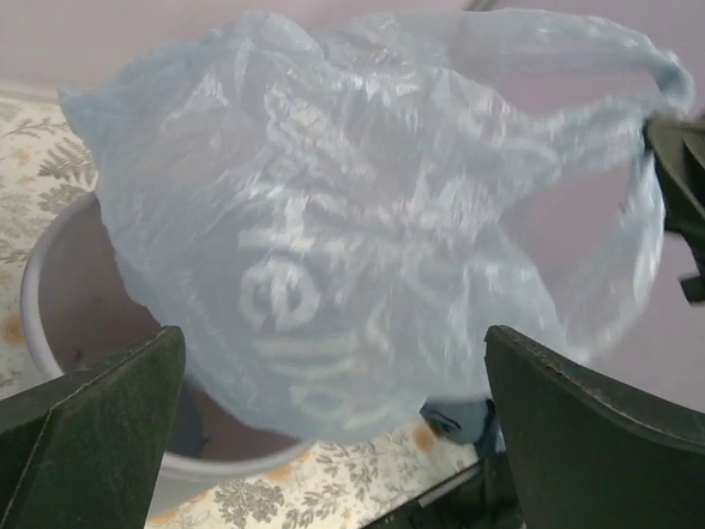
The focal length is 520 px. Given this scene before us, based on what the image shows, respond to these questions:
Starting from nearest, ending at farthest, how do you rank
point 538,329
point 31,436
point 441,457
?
1. point 31,436
2. point 538,329
3. point 441,457

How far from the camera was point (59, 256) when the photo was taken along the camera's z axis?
0.357m

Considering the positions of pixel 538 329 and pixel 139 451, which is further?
pixel 538 329

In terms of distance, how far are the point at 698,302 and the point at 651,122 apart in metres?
0.205

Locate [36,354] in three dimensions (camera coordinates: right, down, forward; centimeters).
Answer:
(-17.9, 5.1, 28.7)

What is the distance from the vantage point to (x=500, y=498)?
2.182ft

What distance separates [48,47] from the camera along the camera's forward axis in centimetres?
70.2

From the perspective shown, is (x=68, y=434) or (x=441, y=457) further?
(x=441, y=457)

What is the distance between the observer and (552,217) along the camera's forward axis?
94.4 centimetres

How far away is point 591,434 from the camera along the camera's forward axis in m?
0.087

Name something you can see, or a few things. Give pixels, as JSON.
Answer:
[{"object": "bag", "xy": [339, 235]}, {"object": "bin", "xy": [62, 306]}]

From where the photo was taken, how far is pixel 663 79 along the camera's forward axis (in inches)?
12.07

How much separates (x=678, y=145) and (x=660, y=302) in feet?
2.002

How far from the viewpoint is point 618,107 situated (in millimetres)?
295

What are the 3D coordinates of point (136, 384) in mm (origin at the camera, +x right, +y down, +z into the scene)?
(-47, 26, 111)

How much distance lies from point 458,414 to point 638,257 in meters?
0.568

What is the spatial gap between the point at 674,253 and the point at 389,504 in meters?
0.577

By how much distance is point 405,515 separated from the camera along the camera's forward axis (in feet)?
2.257
